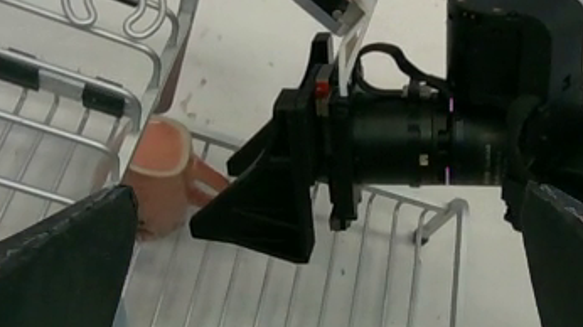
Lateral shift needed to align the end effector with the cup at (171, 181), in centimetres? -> Left by 11.0 centimetres
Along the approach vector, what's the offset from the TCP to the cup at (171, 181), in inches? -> 6.7 inches
